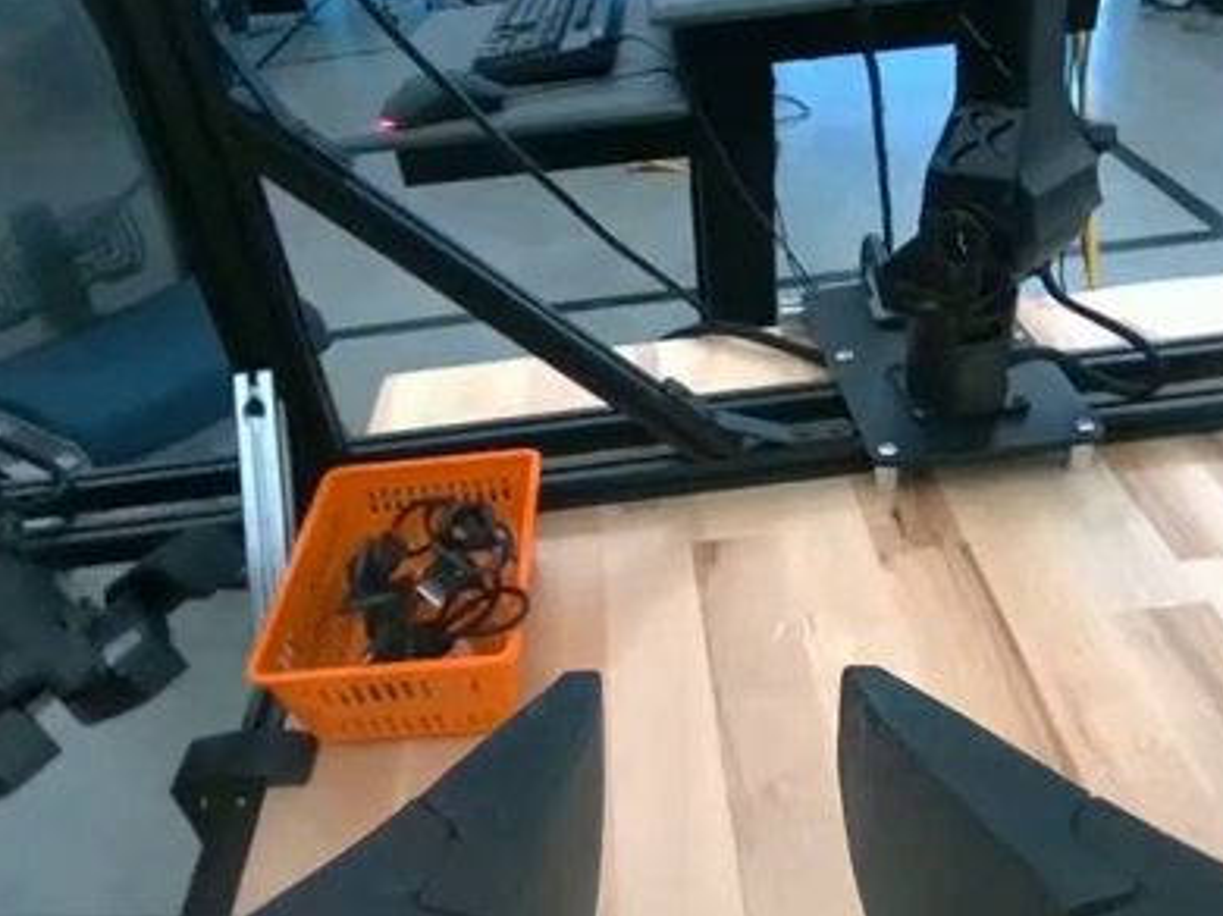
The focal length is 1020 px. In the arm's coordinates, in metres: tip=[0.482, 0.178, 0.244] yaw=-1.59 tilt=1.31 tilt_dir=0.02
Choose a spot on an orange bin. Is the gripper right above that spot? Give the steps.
Orange bin: at (362, 701)
Where the gripper would land: below the image
Gap right in the image: about -0.152 m
Gap up in the image: about 0.226 m
Image right, in the arm's axes = (cos(yaw), sin(yaw)) = (cos(-1.59), sin(-1.59)) = (-0.019, -1.000)
Image up, in the arm's axes = (-sin(yaw), cos(yaw)) = (1.000, -0.019)
Move = gap right * image right + gap up * image up = -0.152 * (-0.019, -1.000) + 0.226 * (1.000, -0.019) = (0.229, 0.148) m
Target = tip + move = (0.482, 0.178) + (0.229, 0.148) = (0.711, 0.326) m
Distance to move = sqrt(0.229^2 + 0.148^2) = 0.273 m
Lined up (within 0.02 m)? 0.273 >= 0.02, so no
